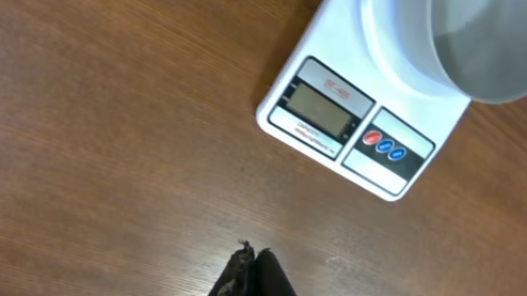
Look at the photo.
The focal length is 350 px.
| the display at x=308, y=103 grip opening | 0.8 inches |
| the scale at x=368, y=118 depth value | 10.5 inches |
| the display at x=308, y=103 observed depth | 9.9 inches |
